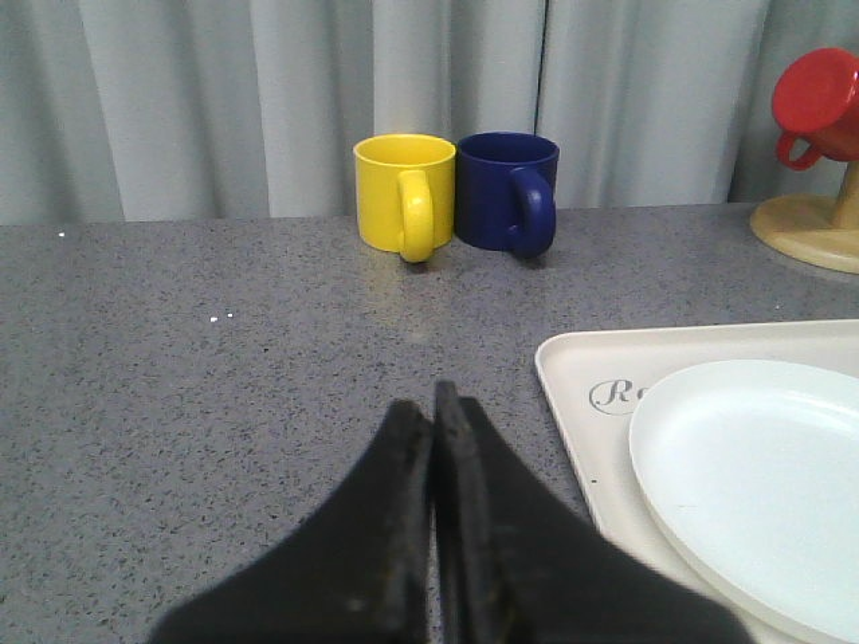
If a divider is placed between the red mug at (815, 97) and the yellow mug at (404, 171), on which side of it in the image does the red mug at (815, 97) end up, right or left?
[a] right [b] left
a
After mirroring the image left-to-right, would the red mug at (815, 97) sit to the right or left of the yellow mug at (404, 171)?
[a] right [b] left
b
If the image were rotated a full 360 degrees, which side would the white plate at (744, 446) be on, left or right?
[a] left [b] right
b
Would turning the camera right swing it toward or away from the white plate at (744, 446)?
[a] away from [b] toward
b
